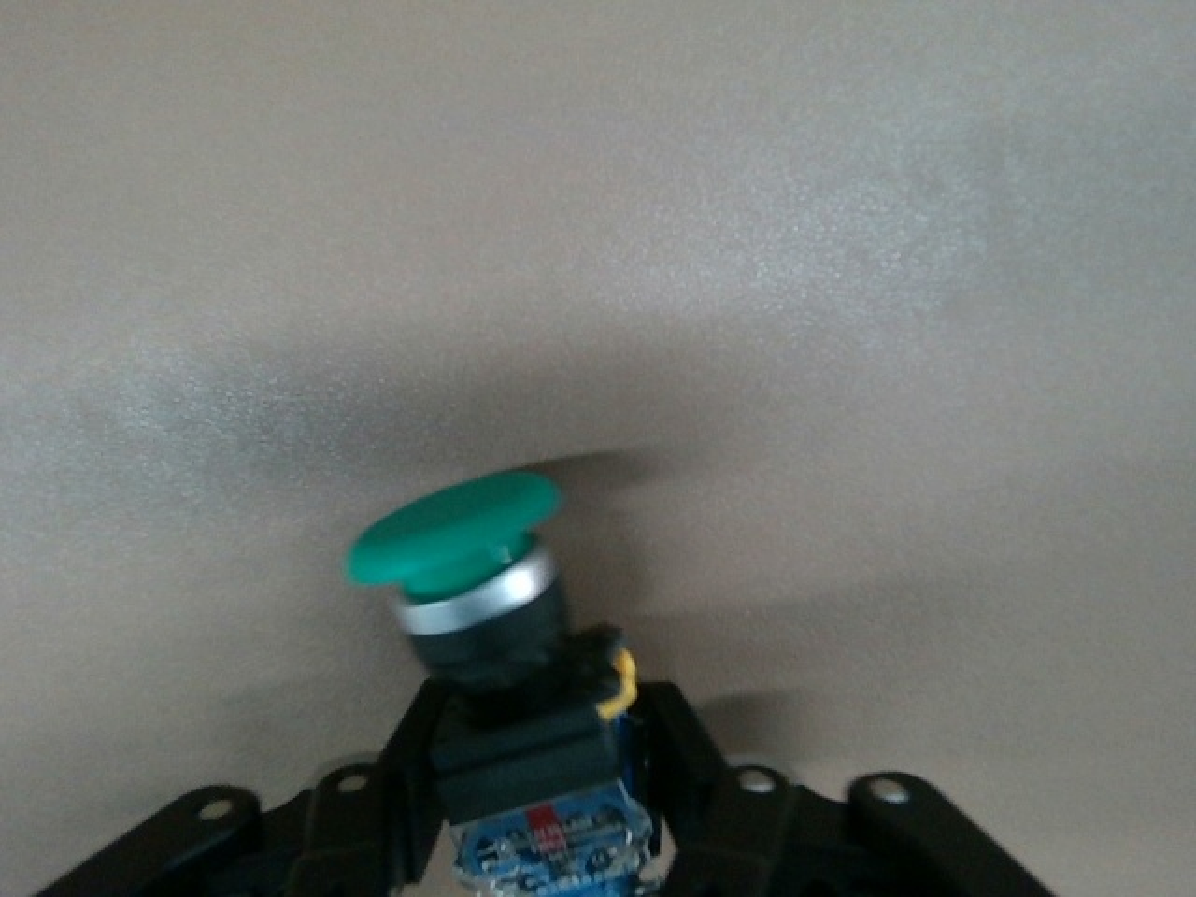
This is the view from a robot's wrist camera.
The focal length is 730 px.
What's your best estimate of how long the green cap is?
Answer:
3.8 cm
